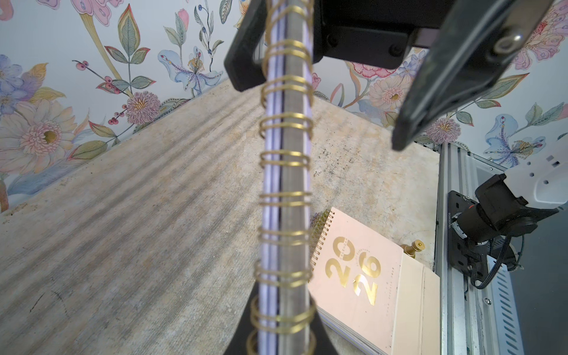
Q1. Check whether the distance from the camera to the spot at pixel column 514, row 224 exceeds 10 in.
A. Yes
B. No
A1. A

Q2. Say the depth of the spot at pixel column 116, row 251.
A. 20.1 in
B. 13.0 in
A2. B

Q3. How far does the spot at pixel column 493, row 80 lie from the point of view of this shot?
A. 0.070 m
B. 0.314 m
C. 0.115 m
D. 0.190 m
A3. A

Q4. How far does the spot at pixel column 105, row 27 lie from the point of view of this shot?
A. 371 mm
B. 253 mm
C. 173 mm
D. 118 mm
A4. A

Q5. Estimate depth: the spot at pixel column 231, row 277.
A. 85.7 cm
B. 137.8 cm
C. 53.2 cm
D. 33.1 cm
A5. D

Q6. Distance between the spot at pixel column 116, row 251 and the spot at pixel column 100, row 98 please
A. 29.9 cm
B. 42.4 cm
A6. A

